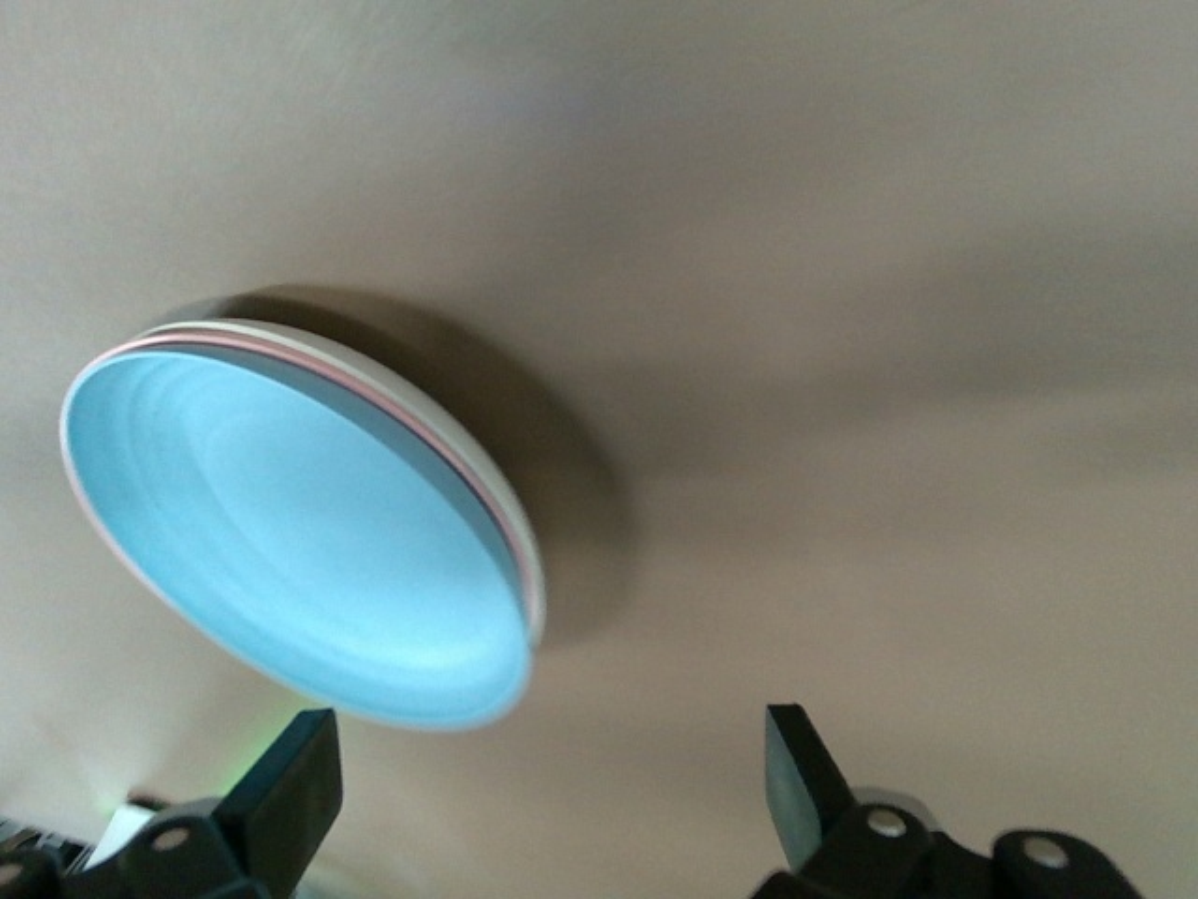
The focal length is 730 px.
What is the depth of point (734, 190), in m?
0.19
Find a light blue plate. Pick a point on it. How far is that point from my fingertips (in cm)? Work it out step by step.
Where the fingertips would meet: pixel (555, 716), depth ≈ 16.4 cm
Light blue plate: pixel (281, 510), depth ≈ 31.0 cm
Forward = object depth − fingertip depth = 31.0 − 16.4 = 14.6 cm
Right of the fingertips ≈ -12.8 cm
Down from the fingertips ≈ -3.5 cm
Straight-line distance = √(forward² + right² + down²) = √(14.6² + (-12.8)² + (-3.5)²) = 19.7 cm
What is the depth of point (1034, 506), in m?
0.22
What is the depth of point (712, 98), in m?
0.18
